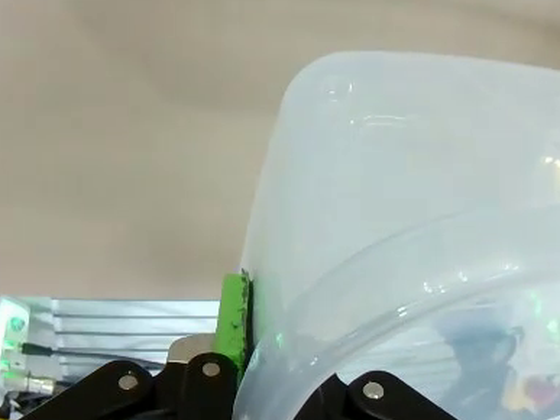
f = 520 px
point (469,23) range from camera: 30 cm.
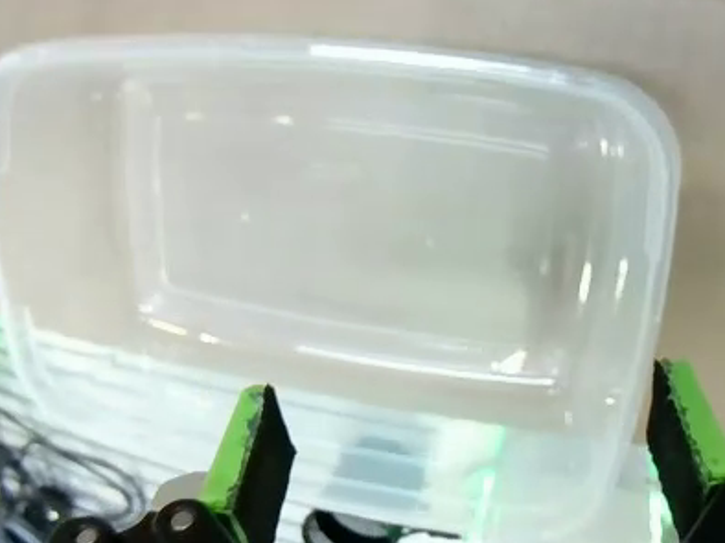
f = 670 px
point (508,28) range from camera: 31 cm.
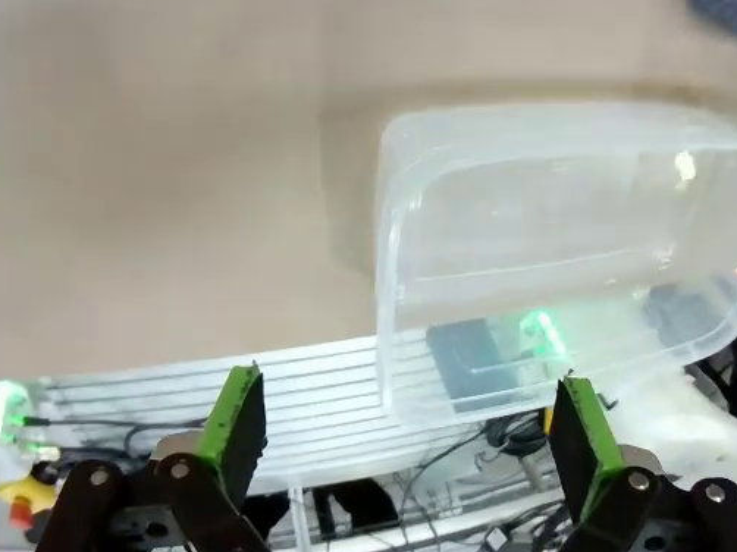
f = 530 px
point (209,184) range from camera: 31 cm.
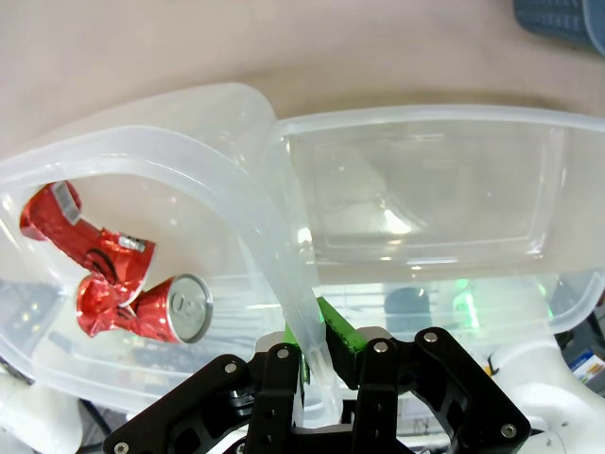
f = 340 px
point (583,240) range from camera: 31 cm.
